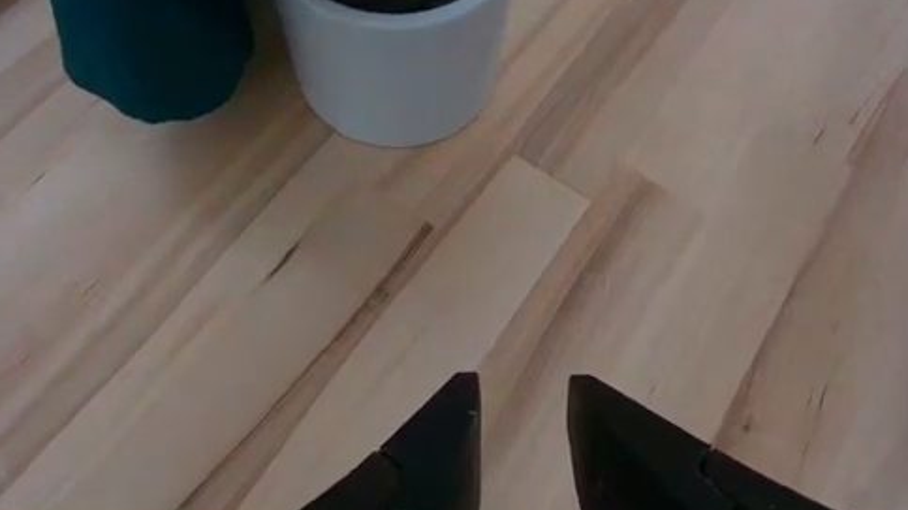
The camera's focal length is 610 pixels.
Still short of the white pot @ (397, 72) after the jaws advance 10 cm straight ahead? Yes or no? Yes
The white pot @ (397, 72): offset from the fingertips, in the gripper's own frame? Left: 38 mm; up: 59 mm; forward: 145 mm
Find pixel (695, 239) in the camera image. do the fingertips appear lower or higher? Lower
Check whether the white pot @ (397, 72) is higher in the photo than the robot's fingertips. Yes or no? Yes
